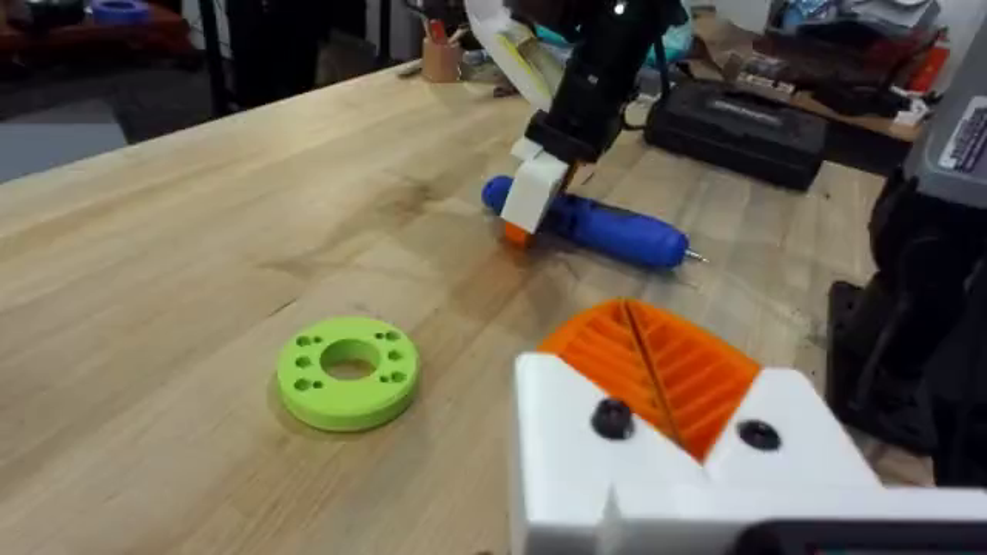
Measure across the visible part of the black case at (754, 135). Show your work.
Physical span ≈ 21.5 cm
Endpoints: (655, 104), (823, 157)
Span in the image = sqrt((823 - 655)^2 + (157 - 104)^2) = 176 px
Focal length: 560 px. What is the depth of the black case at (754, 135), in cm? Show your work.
Distance from the camera = focal length * physical span / span in the image = 560 * 21.5 / 176 = 68.4 cm
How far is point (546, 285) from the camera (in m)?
0.475
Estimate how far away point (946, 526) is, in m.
0.069
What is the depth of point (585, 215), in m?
0.510
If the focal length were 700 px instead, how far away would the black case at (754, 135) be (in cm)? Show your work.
Distance from the camera = focal length * physical span / span in the image = 700 * 21.5 / 176 = 85.5 cm
